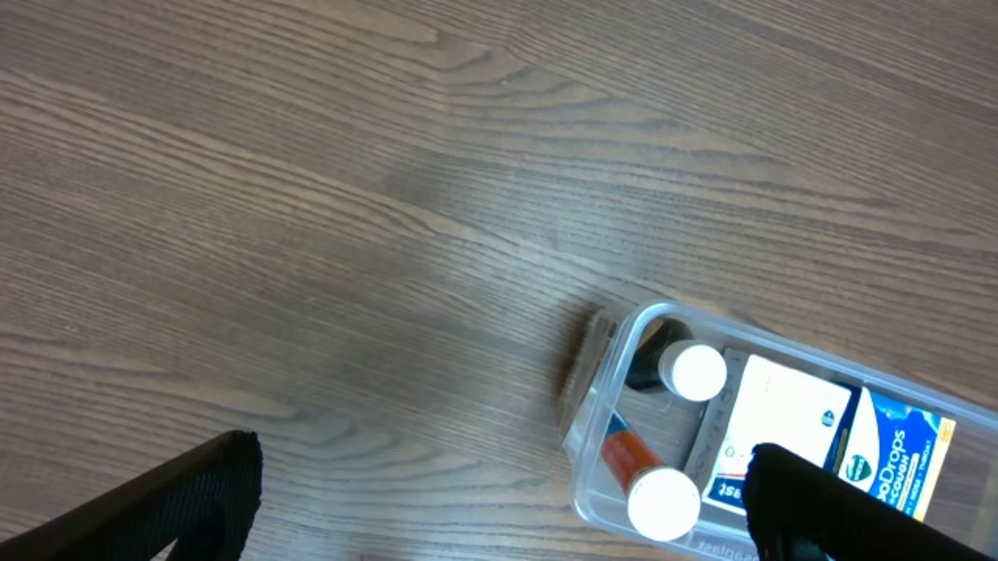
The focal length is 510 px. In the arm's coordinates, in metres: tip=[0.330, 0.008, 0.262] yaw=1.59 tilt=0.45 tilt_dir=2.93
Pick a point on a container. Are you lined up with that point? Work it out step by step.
Container: pixel (663, 418)
Where the gripper would land: (457, 320)
Gap right in the picture ≈ 0.155 m
Gap up in the picture ≈ -0.074 m
Picture right, in the arm's axes = (cos(yaw), sin(yaw)) = (cos(1.59), sin(1.59)) = (-0.019, 1.000)
Picture up, in the arm's axes = (-sin(yaw), cos(yaw)) = (-1.000, -0.019)
Move = gap right * picture right + gap up * picture up = 0.155 * (-0.019, 1.000) + (-0.074) * (-1.000, -0.019) = (0.071, 0.156) m
New position = tip + move = (0.330, 0.008) + (0.071, 0.156) = (0.401, 0.164) m
Distance to move = sqrt(0.071^2 + 0.156^2) = 0.171 m
Lined up (within 0.02 m)? 0.171 >= 0.02, so no
